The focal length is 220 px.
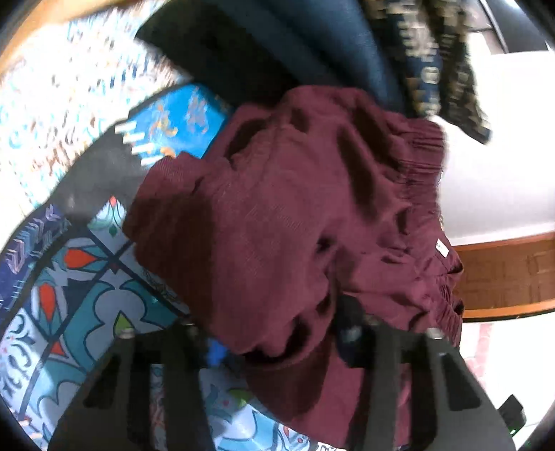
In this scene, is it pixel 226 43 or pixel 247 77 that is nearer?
pixel 226 43

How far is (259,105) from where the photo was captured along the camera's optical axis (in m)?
0.146

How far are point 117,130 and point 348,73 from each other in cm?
14.5

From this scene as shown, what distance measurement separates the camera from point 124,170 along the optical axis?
0.348 feet

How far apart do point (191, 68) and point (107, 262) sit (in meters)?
0.146

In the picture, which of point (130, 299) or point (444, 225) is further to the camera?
point (444, 225)

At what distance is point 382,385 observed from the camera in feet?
0.140

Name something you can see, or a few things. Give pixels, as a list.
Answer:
- garment [280, 214]

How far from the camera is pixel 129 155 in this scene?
0.350ft

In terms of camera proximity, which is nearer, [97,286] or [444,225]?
[97,286]

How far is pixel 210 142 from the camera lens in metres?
0.147

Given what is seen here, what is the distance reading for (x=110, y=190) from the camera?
0.336 ft

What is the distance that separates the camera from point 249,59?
11.5 centimetres

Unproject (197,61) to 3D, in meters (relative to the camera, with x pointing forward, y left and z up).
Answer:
(0.119, 0.060, 0.120)

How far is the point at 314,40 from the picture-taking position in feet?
0.285

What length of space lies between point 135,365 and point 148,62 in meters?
0.184

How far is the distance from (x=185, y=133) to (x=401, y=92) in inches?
5.68

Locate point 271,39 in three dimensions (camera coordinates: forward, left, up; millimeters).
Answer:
(95, 4, 110)
